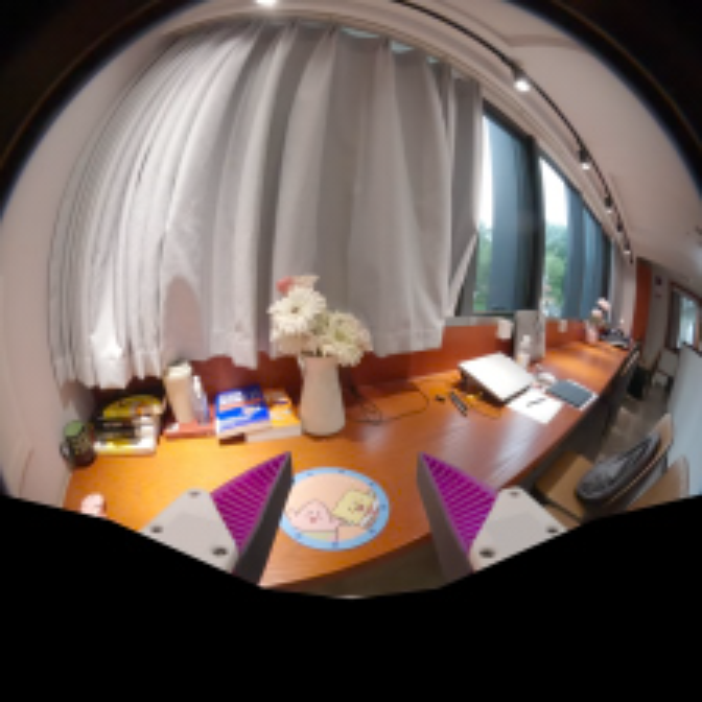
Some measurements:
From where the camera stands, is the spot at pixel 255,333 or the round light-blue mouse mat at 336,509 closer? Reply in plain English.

Weighing the spot at pixel 255,333 against the round light-blue mouse mat at 336,509 for camera distance, the nearer is the round light-blue mouse mat at 336,509.

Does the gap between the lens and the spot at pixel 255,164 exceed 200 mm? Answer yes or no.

Yes

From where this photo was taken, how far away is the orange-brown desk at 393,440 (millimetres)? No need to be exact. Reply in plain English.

The orange-brown desk at 393,440 lies at roughly 678 mm from the camera.

